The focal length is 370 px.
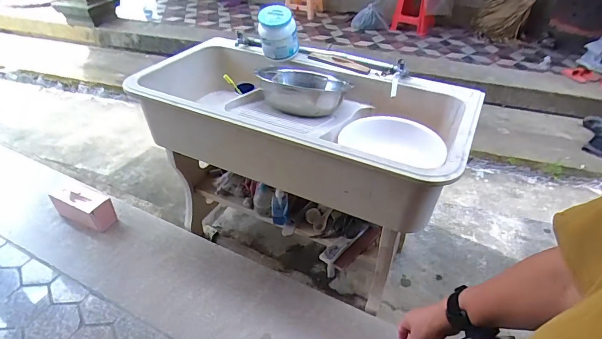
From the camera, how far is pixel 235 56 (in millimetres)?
1584

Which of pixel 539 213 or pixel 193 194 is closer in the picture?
pixel 193 194

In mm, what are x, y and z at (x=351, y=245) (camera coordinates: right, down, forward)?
(184, 276, 1339)

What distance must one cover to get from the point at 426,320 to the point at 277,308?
0.925 metres

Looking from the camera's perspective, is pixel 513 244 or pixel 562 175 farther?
pixel 562 175

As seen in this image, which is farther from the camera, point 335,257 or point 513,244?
point 513,244

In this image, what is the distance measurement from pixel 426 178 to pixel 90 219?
1.490 m

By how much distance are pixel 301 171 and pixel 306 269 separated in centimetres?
73.6

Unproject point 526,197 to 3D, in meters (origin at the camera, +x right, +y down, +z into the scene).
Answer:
(1.330, 0.166, 2.181)

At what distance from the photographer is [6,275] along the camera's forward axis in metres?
1.521

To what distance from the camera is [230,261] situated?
60.79 inches

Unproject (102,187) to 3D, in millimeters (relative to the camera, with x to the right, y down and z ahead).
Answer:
(-1189, 109, 2216)

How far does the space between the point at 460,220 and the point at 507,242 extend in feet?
0.747

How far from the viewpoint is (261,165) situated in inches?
46.39

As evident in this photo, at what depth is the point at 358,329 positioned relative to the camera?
4.465 feet

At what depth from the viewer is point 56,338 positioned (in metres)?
1.306

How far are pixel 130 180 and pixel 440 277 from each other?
6.285 feet

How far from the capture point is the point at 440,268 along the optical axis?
1661 mm

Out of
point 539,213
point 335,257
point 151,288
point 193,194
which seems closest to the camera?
point 335,257

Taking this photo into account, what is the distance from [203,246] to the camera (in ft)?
5.328

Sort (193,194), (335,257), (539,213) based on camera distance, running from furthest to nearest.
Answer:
(539,213) > (193,194) > (335,257)

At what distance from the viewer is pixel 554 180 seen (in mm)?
2251

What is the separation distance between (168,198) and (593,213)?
2166 millimetres
